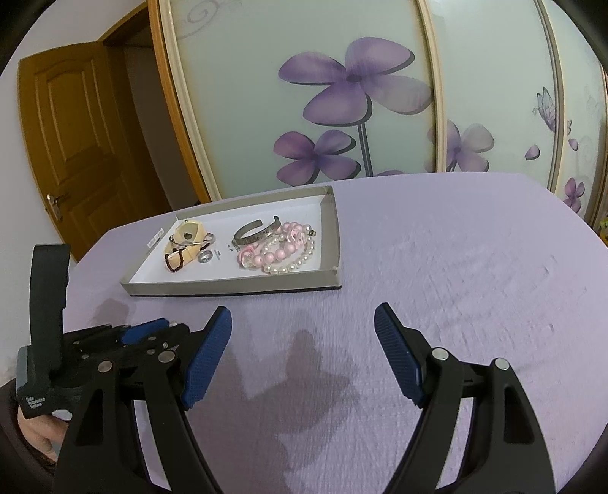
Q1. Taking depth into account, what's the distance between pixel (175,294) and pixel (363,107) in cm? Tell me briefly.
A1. Pixel (175,294) and pixel (363,107) are 69.3 cm apart.

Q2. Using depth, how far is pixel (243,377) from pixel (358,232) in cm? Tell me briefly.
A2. Pixel (358,232) lies at a distance from pixel (243,377) of about 21.1 cm.

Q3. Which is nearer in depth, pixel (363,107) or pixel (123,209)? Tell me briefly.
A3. Out of pixel (363,107) and pixel (123,209), closest to the camera is pixel (363,107).

